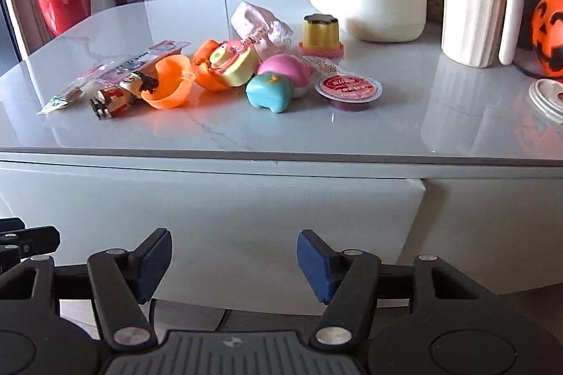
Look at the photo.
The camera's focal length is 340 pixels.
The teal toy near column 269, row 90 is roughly 1.5 inches across.
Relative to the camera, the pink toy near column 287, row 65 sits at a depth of 11.2 inches.
